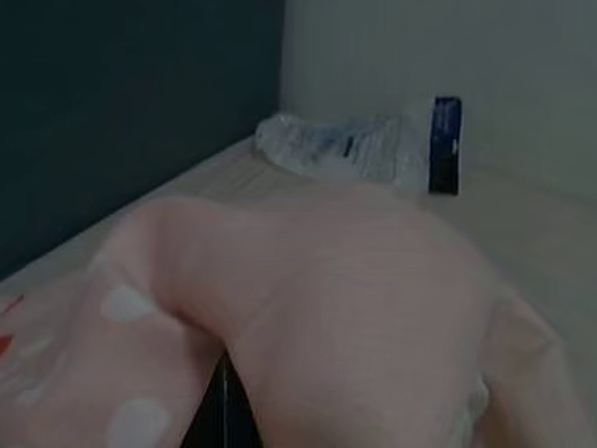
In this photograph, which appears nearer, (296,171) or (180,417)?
(180,417)

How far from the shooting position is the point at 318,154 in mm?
951

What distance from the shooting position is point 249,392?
0.082m

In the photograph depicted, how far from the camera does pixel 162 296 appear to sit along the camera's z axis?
117 millimetres

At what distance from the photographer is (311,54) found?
1011mm

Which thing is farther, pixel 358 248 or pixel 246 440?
pixel 358 248

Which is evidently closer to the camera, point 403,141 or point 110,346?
point 110,346

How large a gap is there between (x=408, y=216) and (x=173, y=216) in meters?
0.048

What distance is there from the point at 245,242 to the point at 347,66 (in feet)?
3.005

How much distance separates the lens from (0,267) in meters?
0.712

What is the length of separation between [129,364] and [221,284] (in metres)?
0.022

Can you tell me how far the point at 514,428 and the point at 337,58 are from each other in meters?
0.900

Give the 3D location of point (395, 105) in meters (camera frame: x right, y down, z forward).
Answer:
(0.142, -0.175, 0.976)

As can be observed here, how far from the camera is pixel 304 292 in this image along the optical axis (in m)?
0.089

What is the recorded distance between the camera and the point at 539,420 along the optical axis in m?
0.145

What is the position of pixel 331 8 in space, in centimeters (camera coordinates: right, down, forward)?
(4.6, -32.0, 97.0)

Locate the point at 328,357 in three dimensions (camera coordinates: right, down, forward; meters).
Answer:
(0.003, 0.016, 0.076)

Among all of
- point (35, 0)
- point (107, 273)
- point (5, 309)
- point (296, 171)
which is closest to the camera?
point (107, 273)

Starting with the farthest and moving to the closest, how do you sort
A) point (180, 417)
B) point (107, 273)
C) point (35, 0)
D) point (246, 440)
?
point (35, 0) → point (107, 273) → point (180, 417) → point (246, 440)

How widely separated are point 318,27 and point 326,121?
14.3 cm

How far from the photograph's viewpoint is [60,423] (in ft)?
0.330

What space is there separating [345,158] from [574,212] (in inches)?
12.36

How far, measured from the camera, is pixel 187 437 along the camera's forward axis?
0.263ft
